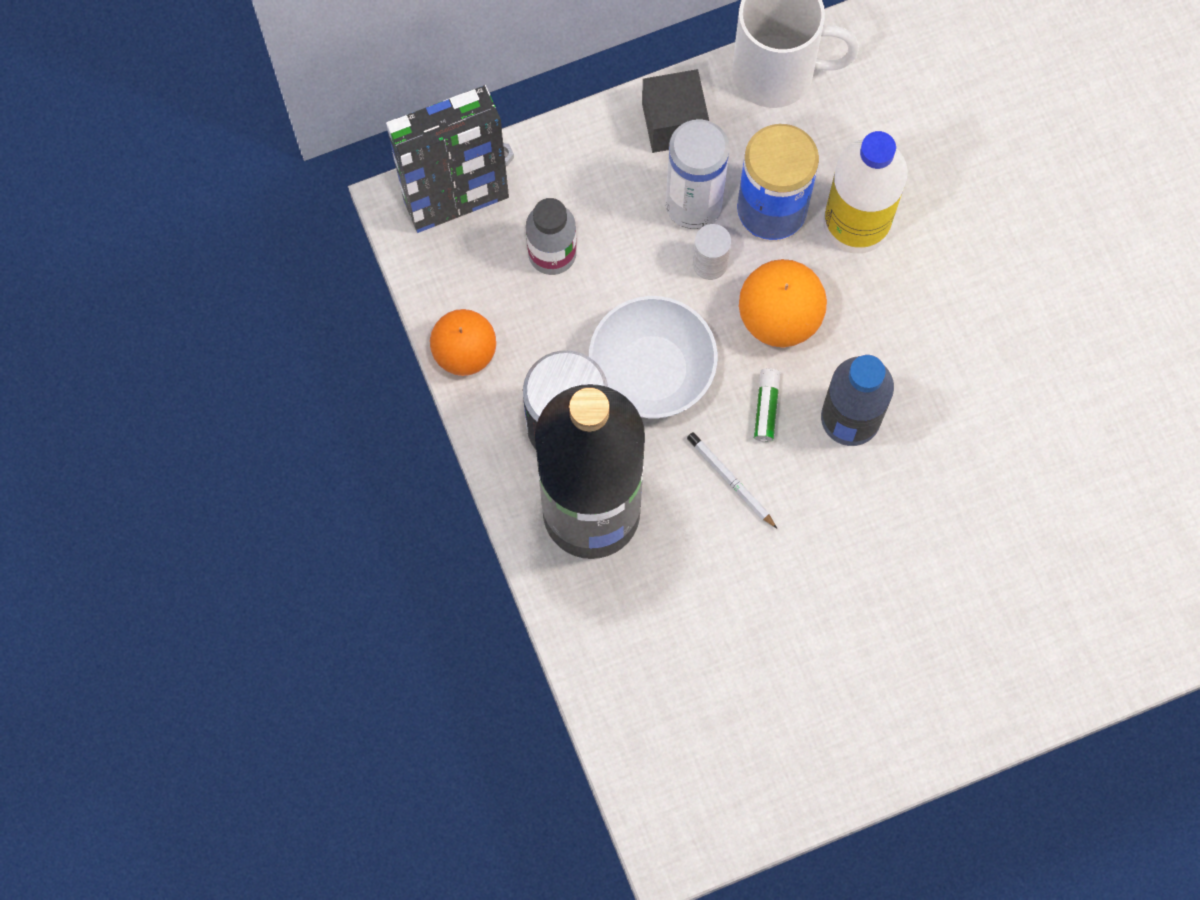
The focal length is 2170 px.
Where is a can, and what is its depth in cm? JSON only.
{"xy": [696, 173], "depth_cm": 190.7}
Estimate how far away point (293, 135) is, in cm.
275.8
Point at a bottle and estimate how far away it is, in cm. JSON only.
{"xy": [865, 193], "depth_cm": 190.5}
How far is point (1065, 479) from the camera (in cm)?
196.3
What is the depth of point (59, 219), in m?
2.73
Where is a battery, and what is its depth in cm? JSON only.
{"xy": [767, 405], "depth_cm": 196.4}
